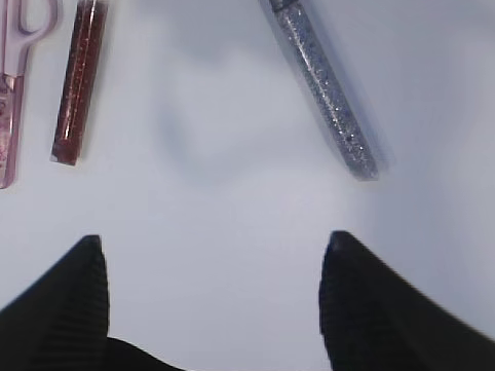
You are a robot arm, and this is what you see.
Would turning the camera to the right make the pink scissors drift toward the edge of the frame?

yes

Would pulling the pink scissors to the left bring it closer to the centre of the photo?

no

